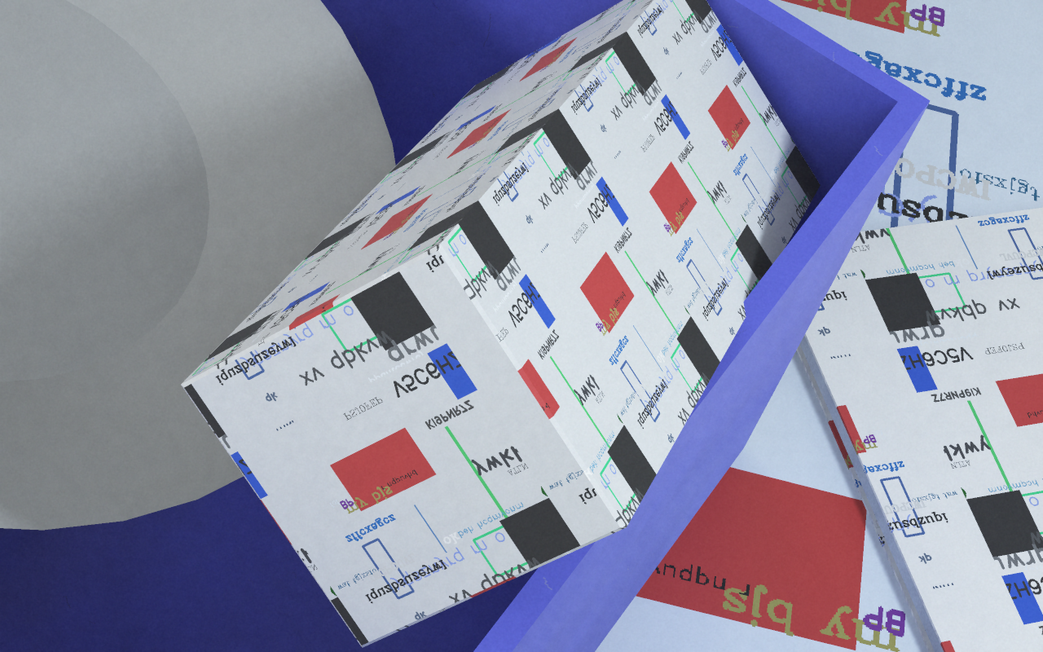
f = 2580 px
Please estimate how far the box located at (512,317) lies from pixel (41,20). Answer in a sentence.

The estimated distance from pixel (41,20) to the box located at (512,317) is 21.1 cm.

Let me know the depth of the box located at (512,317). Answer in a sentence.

In this image, the depth of the box located at (512,317) is roughly 52.4 cm.

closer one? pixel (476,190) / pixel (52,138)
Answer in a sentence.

Comparing pixel (476,190) with pixel (52,138), the nearer to the camera is pixel (476,190).

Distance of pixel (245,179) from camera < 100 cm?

Yes.

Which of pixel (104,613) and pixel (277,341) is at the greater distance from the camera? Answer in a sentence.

As for pixel (104,613) and pixel (277,341), the farther away is pixel (104,613).

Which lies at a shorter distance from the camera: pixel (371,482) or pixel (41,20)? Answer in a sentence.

Comparing pixel (371,482) and pixel (41,20), the smaller distance from the camera belongs to pixel (371,482).

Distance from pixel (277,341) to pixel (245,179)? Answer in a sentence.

distance from pixel (245,179) to pixel (277,341) is roughly 14.5 cm

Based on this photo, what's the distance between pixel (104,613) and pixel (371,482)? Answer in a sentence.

A string stretched from pixel (104,613) to pixel (371,482) would measure 20.8 cm.

